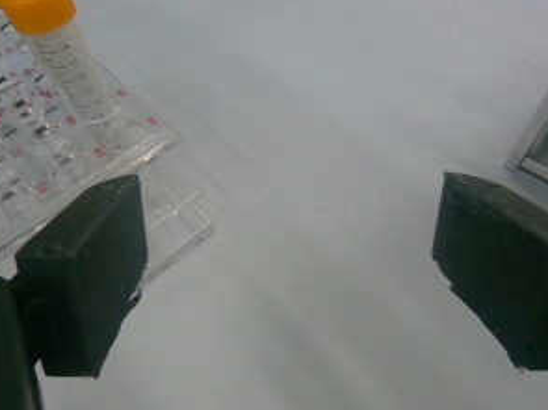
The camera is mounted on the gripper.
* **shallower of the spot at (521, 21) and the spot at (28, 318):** The spot at (28, 318)
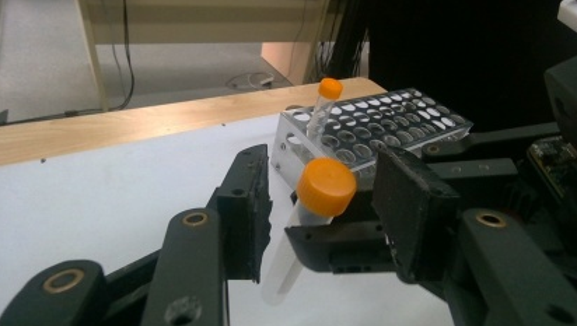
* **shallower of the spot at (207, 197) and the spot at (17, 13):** The spot at (207, 197)
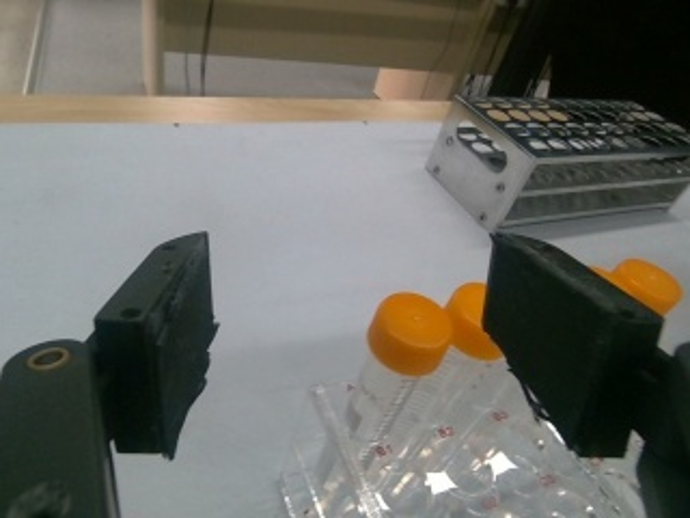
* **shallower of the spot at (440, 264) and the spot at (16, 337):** The spot at (16, 337)
